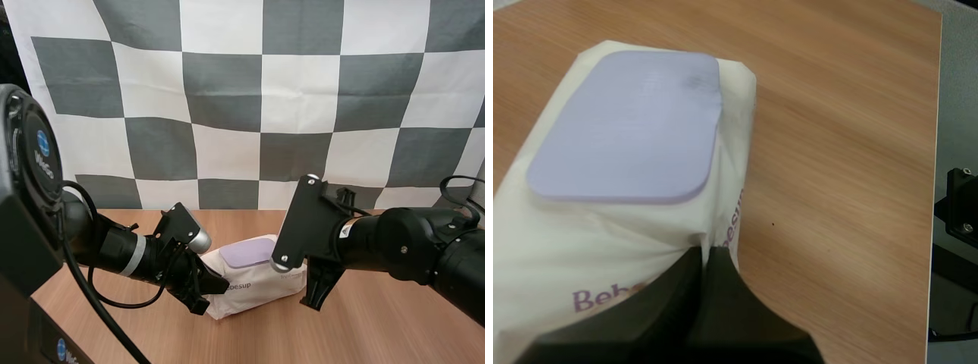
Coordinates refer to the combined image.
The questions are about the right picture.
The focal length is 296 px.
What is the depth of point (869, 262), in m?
0.215
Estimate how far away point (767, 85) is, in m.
0.305
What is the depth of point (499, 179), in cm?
19.0
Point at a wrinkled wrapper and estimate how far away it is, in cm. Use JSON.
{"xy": [546, 251], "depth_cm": 10.7}
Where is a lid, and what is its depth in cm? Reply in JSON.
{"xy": [630, 125], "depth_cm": 13.0}
